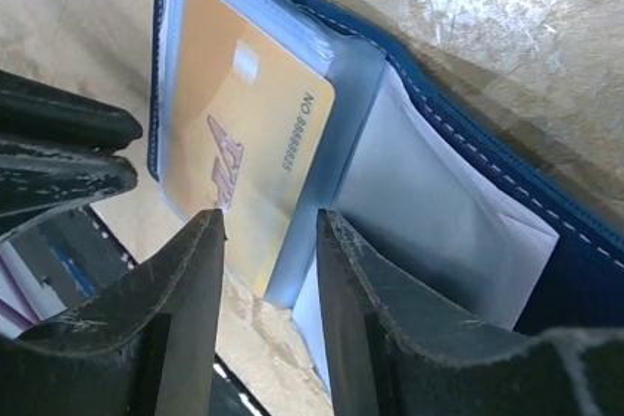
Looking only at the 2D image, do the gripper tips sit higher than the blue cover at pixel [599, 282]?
yes

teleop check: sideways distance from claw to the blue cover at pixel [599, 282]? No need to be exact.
right by 2 inches

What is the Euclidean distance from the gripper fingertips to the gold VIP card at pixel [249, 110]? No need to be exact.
approx. 1 inch

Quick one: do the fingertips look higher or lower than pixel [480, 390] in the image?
higher

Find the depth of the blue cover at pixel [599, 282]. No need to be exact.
approx. 4 inches

